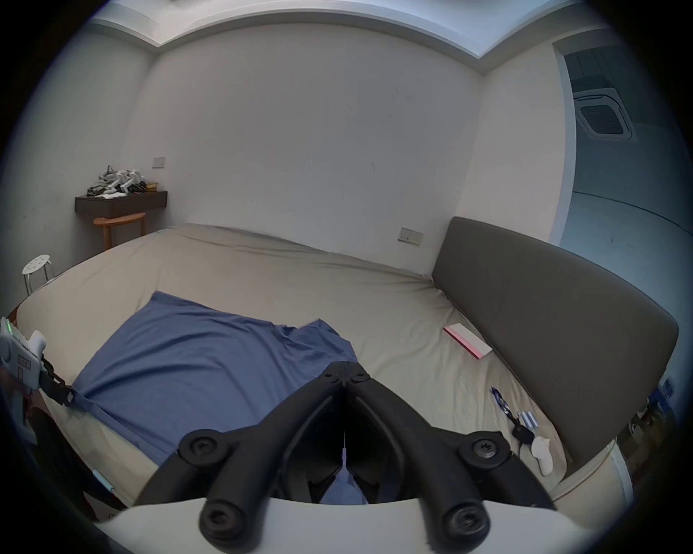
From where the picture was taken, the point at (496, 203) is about 0.92 m away.
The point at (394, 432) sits 0.05 m from the camera.
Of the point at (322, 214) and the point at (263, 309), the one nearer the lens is the point at (263, 309).
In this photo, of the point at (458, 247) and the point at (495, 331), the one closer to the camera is the point at (495, 331).
